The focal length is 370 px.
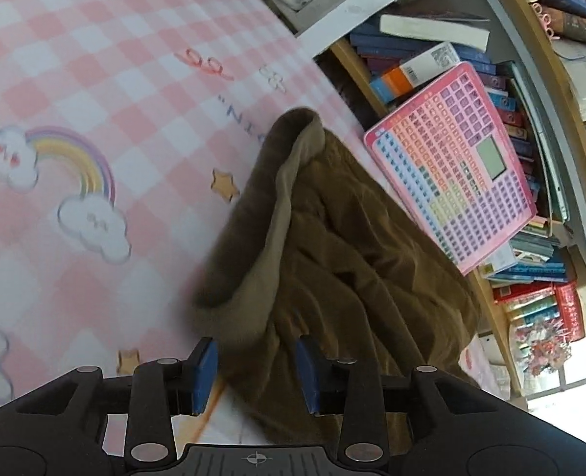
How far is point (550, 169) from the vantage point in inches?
18.99

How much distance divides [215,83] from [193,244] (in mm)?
158

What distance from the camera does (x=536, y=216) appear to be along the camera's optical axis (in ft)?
1.927

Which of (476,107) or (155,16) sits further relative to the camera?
(476,107)

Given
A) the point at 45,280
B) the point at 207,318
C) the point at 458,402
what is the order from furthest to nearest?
the point at 207,318 > the point at 45,280 > the point at 458,402

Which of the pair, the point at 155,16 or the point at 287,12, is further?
the point at 287,12

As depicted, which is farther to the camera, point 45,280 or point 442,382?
point 45,280

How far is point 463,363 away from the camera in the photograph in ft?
1.752

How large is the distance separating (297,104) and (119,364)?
33.2 centimetres

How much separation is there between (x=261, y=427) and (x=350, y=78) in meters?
0.541

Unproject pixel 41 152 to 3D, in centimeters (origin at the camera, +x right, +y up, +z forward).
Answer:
(-12.9, 4.7, 15.4)

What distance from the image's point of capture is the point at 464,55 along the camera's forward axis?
490 millimetres

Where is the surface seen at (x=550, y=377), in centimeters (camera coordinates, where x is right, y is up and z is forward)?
(66.8, -33.8, 70.8)

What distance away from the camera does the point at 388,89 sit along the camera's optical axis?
1.668 ft

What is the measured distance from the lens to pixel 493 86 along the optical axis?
49.6 centimetres

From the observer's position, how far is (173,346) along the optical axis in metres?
0.177

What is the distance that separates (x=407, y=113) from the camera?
479mm

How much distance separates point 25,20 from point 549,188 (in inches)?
28.09

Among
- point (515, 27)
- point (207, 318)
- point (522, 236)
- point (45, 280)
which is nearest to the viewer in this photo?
point (45, 280)

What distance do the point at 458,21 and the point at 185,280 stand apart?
0.484 m

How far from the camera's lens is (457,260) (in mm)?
585

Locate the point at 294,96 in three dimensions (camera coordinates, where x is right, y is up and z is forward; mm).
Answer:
(5, 161, 395)

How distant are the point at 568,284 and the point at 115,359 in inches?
33.60
